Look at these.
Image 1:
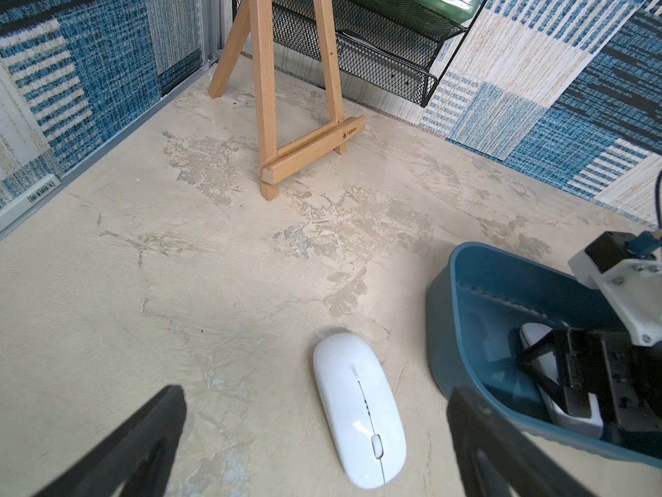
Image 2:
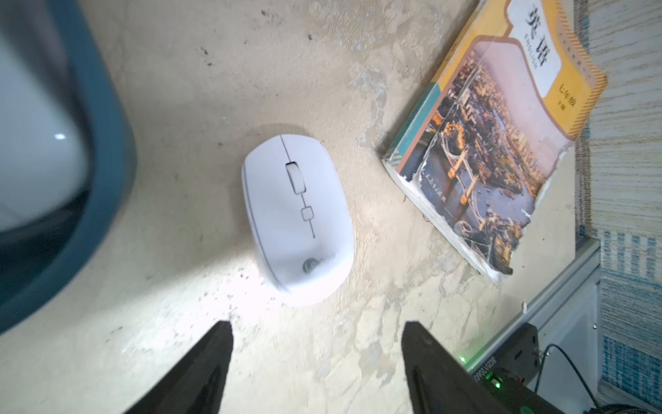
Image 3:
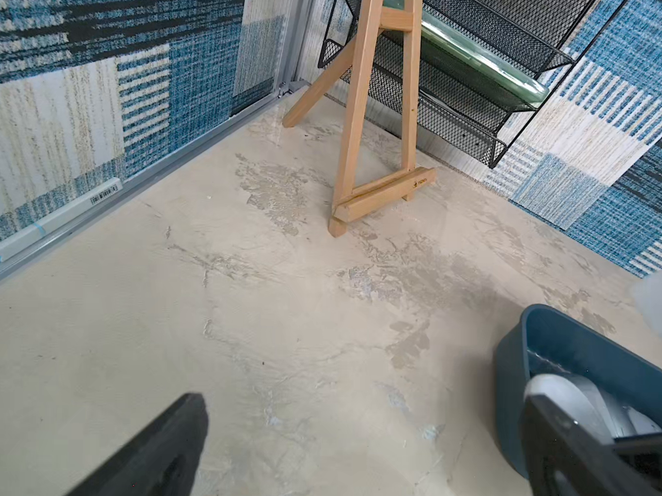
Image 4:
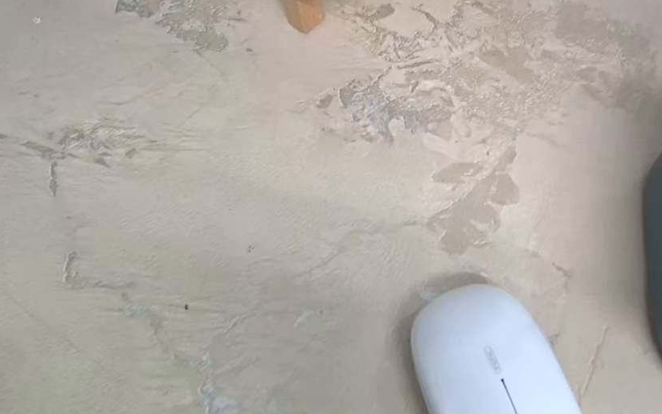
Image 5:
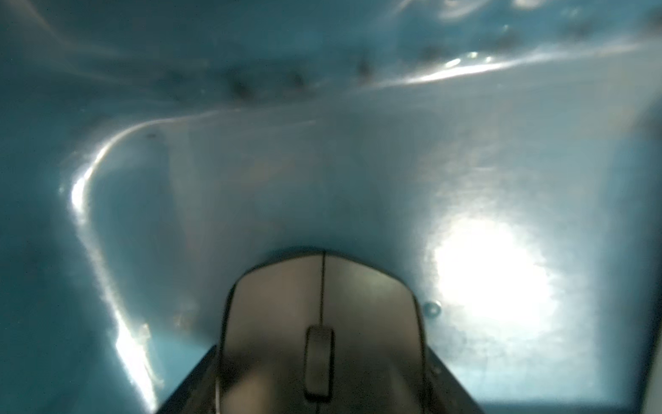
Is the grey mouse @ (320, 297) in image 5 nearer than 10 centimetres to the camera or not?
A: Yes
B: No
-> A
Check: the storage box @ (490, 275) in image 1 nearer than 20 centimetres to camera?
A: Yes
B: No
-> B
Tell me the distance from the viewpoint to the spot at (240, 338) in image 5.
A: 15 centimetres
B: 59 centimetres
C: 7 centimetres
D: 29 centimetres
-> C
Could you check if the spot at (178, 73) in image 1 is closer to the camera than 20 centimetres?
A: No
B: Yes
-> A
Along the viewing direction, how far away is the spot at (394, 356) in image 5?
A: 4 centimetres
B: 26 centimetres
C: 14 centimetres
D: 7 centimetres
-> D
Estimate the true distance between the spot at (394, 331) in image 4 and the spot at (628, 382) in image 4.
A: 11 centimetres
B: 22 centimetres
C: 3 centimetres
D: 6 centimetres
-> A
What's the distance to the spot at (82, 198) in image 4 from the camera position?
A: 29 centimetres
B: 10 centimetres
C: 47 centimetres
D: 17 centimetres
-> A
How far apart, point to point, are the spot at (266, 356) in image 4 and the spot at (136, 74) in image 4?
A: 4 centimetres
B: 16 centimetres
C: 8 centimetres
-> B
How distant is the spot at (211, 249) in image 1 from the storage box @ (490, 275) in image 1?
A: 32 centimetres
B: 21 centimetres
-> A
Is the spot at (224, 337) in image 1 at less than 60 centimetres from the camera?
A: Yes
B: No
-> A
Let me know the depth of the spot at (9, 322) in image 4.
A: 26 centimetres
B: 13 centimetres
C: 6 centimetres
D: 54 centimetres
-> A
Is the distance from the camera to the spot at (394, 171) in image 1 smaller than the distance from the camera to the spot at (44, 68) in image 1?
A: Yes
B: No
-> B
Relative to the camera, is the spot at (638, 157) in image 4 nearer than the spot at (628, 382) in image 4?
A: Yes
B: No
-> B
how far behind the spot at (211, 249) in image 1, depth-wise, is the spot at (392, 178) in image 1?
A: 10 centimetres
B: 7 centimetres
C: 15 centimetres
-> C
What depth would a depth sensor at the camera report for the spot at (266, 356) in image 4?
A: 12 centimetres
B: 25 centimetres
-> B
